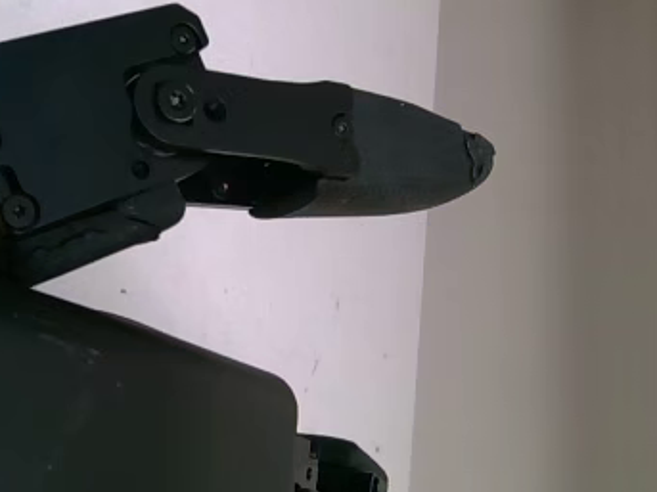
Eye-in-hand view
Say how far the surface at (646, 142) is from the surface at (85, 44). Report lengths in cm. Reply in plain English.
A straight line from the surface at (646, 142) to the surface at (85, 44) would be 86.8 cm long.

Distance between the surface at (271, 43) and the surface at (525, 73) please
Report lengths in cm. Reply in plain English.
Measured point to point, the surface at (271, 43) and the surface at (525, 73) are 52.7 cm apart.

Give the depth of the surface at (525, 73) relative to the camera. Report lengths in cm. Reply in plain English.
The estimated depth of the surface at (525, 73) from the camera is 88.5 cm.

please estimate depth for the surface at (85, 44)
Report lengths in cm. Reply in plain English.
Seen from the camera, the surface at (85, 44) lies at a depth of 8.3 cm.

